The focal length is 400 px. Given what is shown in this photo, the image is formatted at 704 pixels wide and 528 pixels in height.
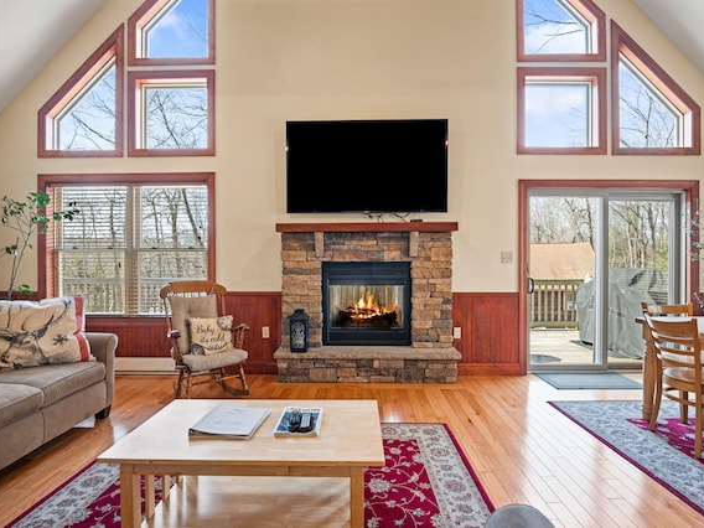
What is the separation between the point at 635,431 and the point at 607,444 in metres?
0.35

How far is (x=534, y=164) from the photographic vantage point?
4.35m

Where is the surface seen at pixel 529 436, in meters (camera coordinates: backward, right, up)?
(-2.84, 1.25, -1.22)

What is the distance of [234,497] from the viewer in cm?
189

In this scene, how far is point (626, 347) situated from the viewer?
4514 mm

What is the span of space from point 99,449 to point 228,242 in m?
2.29

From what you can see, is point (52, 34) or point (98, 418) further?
point (52, 34)

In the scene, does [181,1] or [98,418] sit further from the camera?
[181,1]

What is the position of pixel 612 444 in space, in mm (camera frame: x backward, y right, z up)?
(-2701, 1744, -1207)

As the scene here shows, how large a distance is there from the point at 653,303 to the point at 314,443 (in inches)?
176

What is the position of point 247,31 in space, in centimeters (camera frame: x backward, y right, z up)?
(-436, -114, 252)

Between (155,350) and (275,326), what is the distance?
1.34m

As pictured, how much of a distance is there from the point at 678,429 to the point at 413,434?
1.92 meters

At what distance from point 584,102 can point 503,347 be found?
2.86 m

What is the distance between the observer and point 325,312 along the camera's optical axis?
4327mm

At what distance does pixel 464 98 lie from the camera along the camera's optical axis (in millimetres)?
4336

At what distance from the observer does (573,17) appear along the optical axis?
4.46 metres

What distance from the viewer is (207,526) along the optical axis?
1.71m

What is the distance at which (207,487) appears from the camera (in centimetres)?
198

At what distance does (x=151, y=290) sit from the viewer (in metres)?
4.49

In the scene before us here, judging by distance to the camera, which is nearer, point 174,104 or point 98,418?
point 98,418
